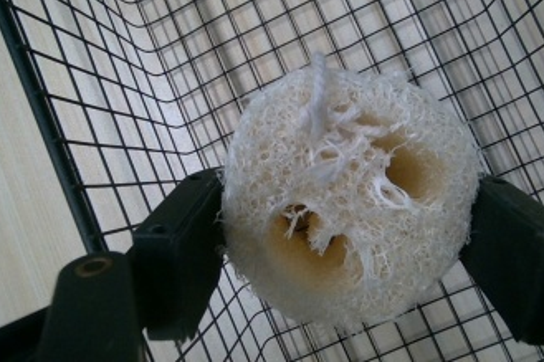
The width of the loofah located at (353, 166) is five centimetres.
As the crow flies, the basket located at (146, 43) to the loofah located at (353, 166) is fifteen centimetres.
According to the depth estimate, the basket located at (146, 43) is seventeen centimetres from the camera.
